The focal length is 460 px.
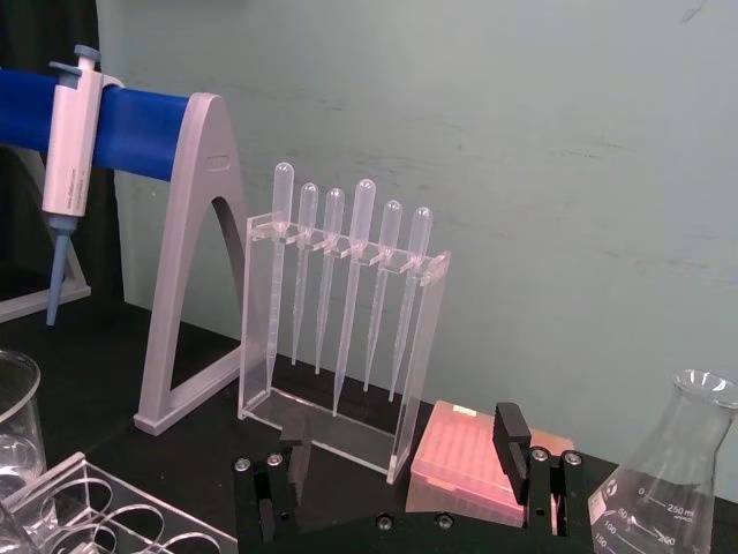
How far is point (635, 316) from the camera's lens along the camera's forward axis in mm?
651

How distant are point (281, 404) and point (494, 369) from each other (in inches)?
16.96

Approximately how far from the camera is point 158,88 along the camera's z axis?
824 mm

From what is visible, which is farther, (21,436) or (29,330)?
(29,330)

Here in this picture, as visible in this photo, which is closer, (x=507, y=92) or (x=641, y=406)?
(x=507, y=92)

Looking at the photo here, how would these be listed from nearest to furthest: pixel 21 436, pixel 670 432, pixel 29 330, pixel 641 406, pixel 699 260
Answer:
pixel 21 436 → pixel 670 432 → pixel 29 330 → pixel 699 260 → pixel 641 406

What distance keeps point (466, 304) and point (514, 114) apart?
0.29 meters

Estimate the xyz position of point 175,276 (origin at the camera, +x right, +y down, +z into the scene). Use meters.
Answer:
(-0.154, -0.001, 0.362)

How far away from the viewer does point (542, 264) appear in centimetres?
67.7

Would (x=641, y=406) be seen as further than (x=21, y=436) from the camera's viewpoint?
Yes

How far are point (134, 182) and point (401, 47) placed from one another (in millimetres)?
580

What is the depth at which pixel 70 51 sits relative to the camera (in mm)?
781

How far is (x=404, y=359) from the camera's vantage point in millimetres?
773

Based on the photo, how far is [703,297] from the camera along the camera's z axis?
612 mm

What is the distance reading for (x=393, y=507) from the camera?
0.35 meters

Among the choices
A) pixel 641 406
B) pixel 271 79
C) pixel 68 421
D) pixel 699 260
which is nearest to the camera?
pixel 68 421

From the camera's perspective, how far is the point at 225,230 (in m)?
0.42

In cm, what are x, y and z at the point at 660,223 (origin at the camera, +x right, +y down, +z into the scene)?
(39.3, -7.4, 60.6)

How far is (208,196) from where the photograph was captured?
1.217 ft

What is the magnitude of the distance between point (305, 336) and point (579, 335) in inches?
18.71

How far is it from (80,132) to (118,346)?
0.808 feet

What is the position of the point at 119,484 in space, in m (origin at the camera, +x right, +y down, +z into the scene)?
(-0.154, 0.127, 0.278)

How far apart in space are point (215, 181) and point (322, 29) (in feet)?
1.48
